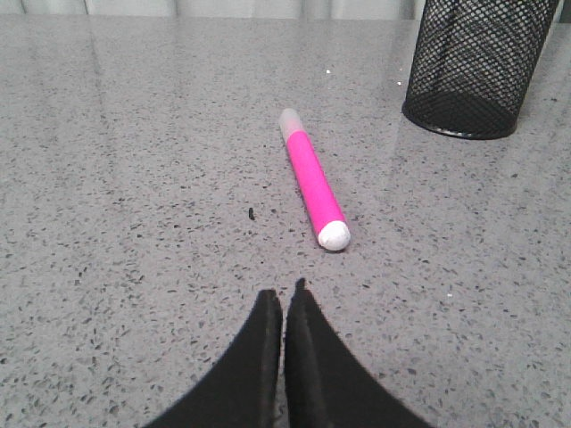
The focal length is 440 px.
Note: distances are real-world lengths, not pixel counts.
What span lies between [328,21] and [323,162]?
1.172 feet

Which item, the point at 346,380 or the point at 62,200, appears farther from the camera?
the point at 62,200

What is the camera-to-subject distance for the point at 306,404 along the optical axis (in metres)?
0.073

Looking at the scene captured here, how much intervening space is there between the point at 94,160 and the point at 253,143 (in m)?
0.097

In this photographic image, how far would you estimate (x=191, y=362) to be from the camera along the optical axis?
153 millimetres

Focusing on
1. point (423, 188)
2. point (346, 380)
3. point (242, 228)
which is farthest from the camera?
point (423, 188)

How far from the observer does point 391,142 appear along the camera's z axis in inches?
11.63

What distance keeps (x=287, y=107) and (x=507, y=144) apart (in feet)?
0.514

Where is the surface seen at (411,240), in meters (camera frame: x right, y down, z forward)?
(0.060, 0.021, 0.212)

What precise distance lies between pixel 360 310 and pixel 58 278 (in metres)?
0.124

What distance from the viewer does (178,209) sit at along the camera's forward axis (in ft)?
0.738

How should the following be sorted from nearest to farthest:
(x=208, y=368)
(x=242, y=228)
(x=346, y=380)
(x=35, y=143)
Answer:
(x=346, y=380) < (x=208, y=368) < (x=242, y=228) < (x=35, y=143)

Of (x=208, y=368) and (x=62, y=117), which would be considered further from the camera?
(x=62, y=117)

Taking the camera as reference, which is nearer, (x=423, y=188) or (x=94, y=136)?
(x=423, y=188)

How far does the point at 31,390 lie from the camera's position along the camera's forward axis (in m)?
0.143

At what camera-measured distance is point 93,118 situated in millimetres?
307

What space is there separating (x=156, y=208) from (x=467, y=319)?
0.152 metres

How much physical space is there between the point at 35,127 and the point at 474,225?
0.905 feet

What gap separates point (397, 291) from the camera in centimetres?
18.4

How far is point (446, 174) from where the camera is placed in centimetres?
26.4

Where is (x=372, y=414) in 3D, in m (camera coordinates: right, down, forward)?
(0.013, 0.032, 0.064)

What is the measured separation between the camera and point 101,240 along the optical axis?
0.665 ft

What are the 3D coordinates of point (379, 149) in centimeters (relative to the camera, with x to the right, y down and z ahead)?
(6.1, -3.1, 28.7)
